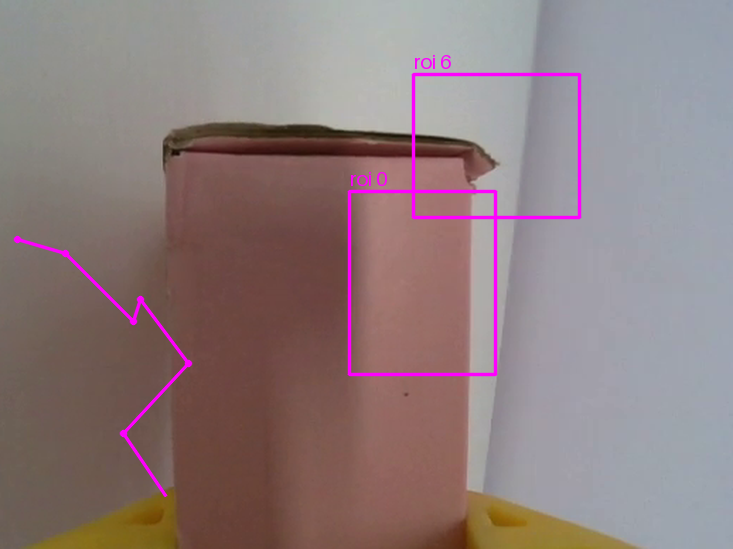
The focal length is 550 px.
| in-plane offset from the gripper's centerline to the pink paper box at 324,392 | 1 millimetre right, then 33 millimetres up |
